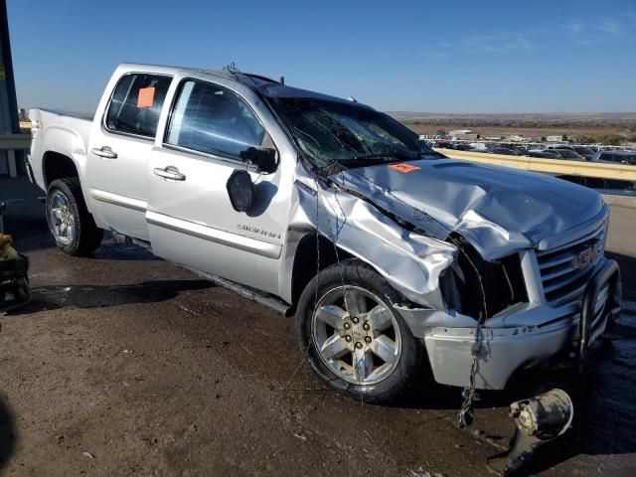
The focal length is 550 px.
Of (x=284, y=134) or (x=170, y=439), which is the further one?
(x=284, y=134)

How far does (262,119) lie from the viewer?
364 centimetres

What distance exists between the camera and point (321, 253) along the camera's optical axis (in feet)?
11.2

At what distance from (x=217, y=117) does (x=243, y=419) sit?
2.13m

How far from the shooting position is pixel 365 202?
2.99m

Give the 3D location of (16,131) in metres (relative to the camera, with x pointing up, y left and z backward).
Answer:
(2.56, 7.24, -13.13)

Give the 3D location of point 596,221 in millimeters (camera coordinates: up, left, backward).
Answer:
(104, -1665, -3270)

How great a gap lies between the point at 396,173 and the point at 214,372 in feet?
5.51

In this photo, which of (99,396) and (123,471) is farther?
(99,396)

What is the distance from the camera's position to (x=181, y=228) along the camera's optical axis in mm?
3980

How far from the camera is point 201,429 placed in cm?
279

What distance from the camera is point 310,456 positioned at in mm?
2621

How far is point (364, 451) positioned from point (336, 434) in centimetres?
19

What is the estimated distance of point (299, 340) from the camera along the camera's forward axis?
330 cm

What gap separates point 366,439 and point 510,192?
1.61 metres

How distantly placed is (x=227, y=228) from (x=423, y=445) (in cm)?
185

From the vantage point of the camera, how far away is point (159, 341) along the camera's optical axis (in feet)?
12.6

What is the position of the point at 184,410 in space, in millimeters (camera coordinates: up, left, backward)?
(-933, 724, -2963)

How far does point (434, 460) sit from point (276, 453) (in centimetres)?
76

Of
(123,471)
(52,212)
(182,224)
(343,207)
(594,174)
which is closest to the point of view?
(123,471)

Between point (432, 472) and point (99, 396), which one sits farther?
point (99, 396)

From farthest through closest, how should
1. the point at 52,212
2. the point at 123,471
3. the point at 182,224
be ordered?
the point at 52,212 > the point at 182,224 > the point at 123,471

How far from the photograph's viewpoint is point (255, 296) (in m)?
3.68
